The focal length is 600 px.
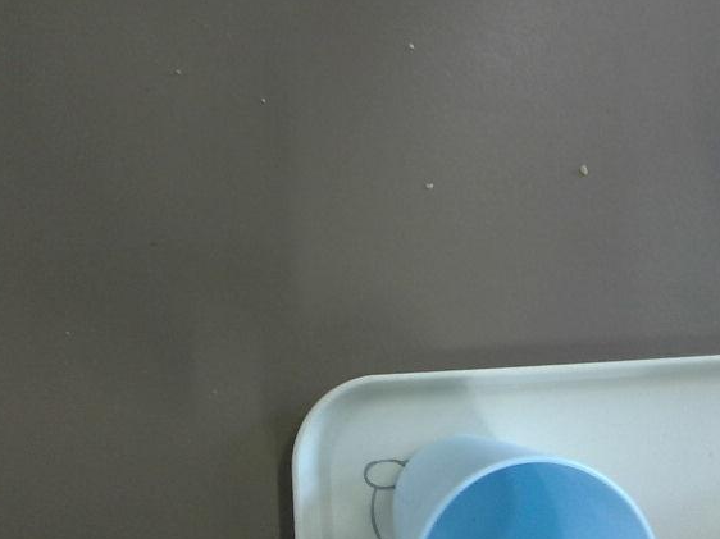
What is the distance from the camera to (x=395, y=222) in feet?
0.841

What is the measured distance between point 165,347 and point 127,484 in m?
0.056

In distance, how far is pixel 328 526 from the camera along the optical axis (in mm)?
241

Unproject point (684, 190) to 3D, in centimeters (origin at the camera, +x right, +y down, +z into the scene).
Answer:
(14.9, -3.6, 27.0)

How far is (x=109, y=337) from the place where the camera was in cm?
24.1

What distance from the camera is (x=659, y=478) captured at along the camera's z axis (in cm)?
25.6

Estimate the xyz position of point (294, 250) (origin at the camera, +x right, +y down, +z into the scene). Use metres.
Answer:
(-0.028, -0.008, 0.251)

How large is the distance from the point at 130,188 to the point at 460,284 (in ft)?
0.471

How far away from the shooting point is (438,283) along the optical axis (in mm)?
256

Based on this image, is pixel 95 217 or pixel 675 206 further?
pixel 675 206

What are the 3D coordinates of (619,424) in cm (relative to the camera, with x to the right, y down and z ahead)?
(11.4, 6.8, 25.7)

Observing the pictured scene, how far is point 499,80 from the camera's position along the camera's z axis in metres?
0.267

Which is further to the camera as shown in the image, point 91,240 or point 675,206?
point 675,206

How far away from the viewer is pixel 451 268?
257mm

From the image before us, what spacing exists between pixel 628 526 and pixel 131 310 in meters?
0.207

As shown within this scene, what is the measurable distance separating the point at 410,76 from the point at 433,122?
0.023 meters

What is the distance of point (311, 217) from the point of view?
25.3 centimetres

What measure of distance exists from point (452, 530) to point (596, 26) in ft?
0.762

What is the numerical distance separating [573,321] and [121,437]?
0.641 feet

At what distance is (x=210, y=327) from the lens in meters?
0.245
